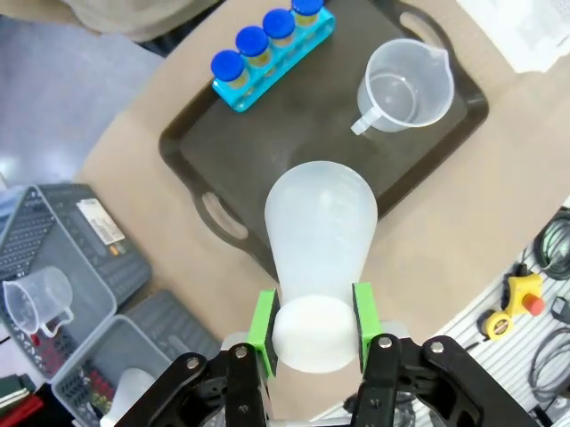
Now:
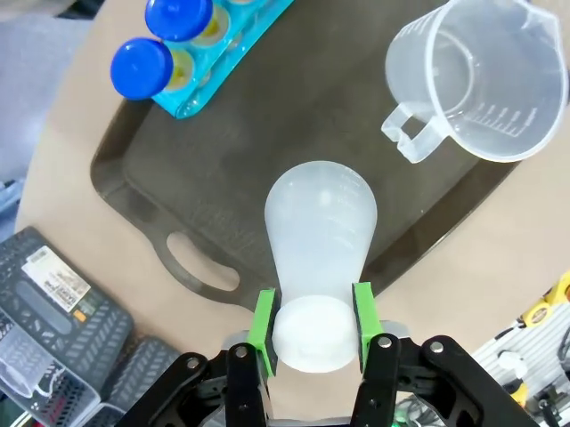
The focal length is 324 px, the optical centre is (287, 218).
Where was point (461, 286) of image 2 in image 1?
[416, 262]
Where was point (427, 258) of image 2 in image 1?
[386, 233]
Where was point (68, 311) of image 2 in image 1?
[105, 244]
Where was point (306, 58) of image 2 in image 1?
[311, 88]
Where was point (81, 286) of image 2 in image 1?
[118, 233]
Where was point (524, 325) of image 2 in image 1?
[487, 337]
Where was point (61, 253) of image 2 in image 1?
[107, 207]
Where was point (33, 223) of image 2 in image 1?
[89, 182]
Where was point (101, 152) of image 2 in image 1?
[172, 127]
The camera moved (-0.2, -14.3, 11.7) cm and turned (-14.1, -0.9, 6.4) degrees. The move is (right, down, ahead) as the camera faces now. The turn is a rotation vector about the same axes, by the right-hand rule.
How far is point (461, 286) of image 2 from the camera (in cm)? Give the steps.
Match in image 1: (416, 262)
Lens distortion: too large to triangulate
Depth by eye ≈ 32.3 cm
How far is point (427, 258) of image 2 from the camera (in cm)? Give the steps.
Match in image 1: (386, 233)
Lens distortion: too large to triangulate
Depth by eye ≈ 31.0 cm
